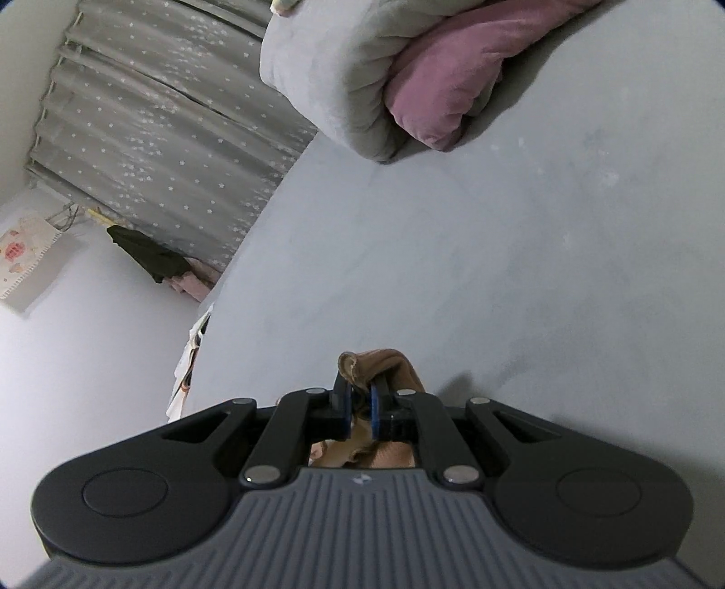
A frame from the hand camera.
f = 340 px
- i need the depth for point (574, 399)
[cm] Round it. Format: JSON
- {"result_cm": 11}
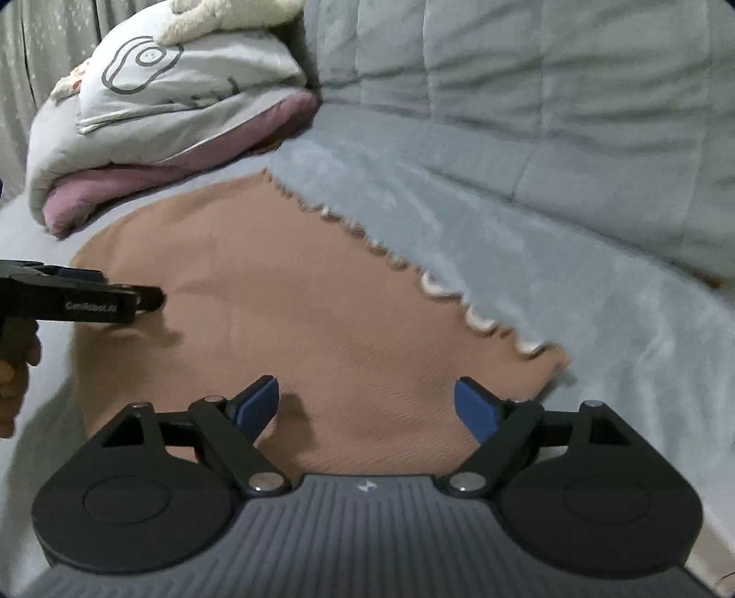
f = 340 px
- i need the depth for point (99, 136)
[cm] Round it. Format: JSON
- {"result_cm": 33}
